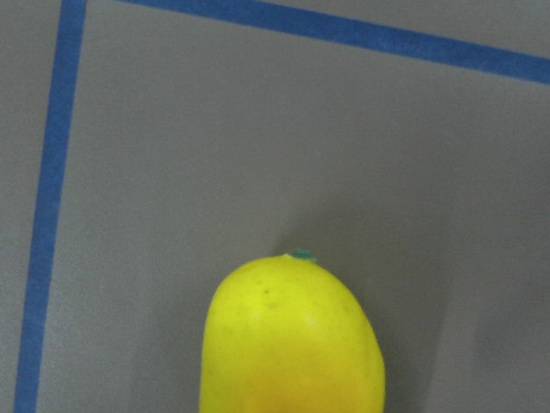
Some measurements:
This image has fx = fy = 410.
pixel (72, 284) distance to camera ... 172mm
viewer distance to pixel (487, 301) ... 170mm
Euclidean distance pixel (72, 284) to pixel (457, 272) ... 161mm
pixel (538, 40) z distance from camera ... 156mm
